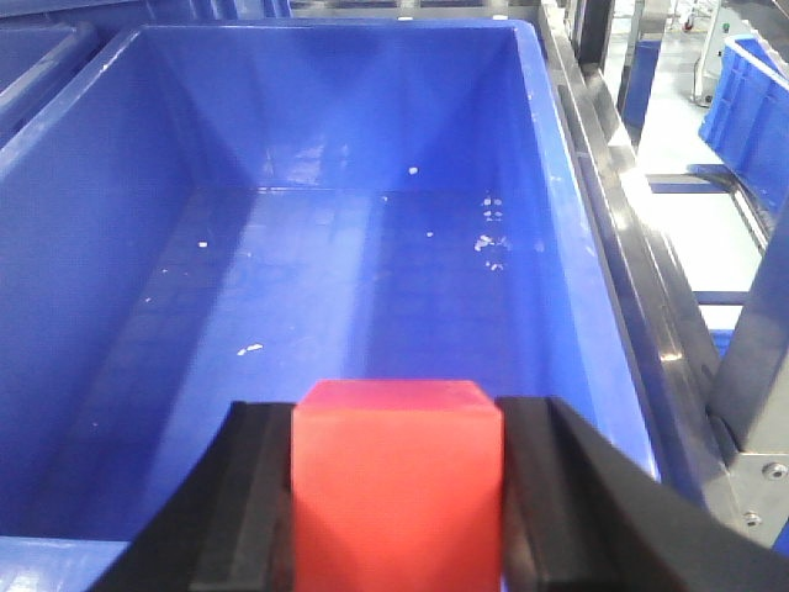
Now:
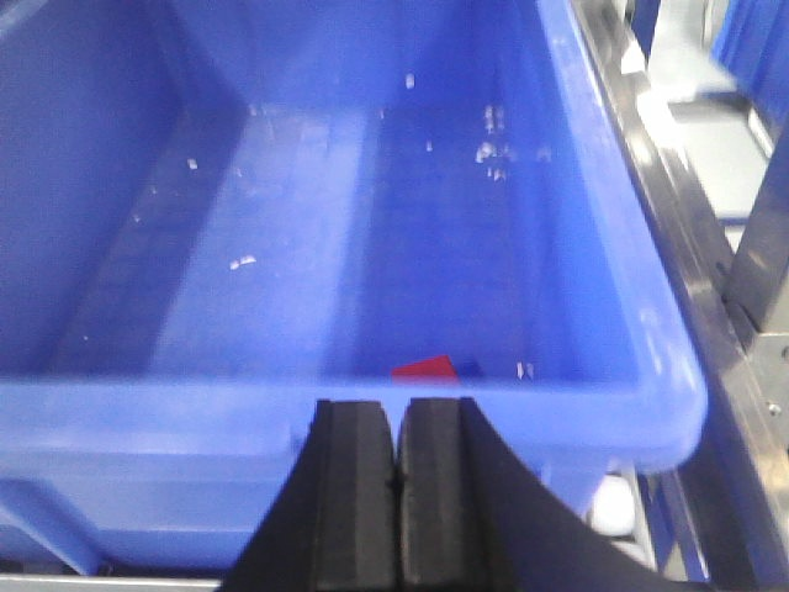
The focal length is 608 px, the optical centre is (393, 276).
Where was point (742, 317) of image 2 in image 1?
[725, 434]
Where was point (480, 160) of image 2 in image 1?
[478, 249]
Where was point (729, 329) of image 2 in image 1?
[712, 443]
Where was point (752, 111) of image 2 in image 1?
[739, 185]
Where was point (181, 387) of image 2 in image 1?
hidden
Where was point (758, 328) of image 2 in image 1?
[740, 448]
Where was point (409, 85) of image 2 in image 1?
[413, 171]
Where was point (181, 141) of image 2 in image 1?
[192, 219]
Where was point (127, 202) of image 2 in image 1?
[139, 283]
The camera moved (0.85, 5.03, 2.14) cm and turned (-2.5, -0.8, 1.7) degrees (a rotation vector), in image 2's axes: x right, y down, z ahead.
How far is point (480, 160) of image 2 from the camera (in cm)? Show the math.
Match in image 1: (478, 249)
Lens distortion: small
Without the rotation = (478, 249) rotated by (2.5, 0.8, -1.7) degrees = (486, 220)
Parallax in y = 220 − 160 = 60 px
Pixels from centre = 220 − 276 = -56 px
Depth = (focal length × move down − pixels from centre × move ahead) ÷ parallax = (608 × 5.03 − (-56) × 2.14) ÷ 60 = (3058.24 − (-119.84)) ÷ 60 = 3178.08 ÷ 60 = 53.0 cm
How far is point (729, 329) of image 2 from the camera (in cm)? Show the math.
Match in image 1: (712, 443)
Lens distortion: small
Without the rotation = (712, 443) rotated by (2.5, 0.8, -1.7) degrees = (724, 406)
Parallax in y = 406 − 329 = 77 px
Pixels from centre = 406 − 276 = 130 px
Depth = (focal length × move down − pixels from centre × move ahead) ÷ parallax = (608 × 5.03 − 130 × 2.14) ÷ 77 = (3058.24 − 278.2) ÷ 77 = 2780.04 ÷ 77 = 36.1 cm
